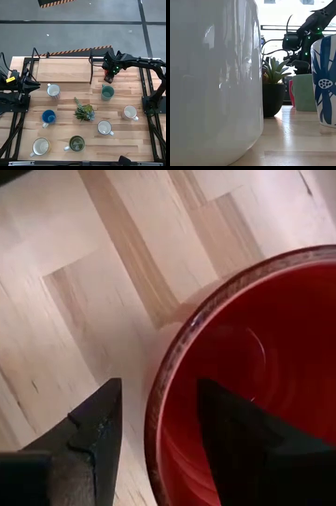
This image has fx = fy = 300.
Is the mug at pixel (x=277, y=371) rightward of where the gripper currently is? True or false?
true
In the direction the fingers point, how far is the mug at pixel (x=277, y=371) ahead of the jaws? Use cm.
4.3 cm
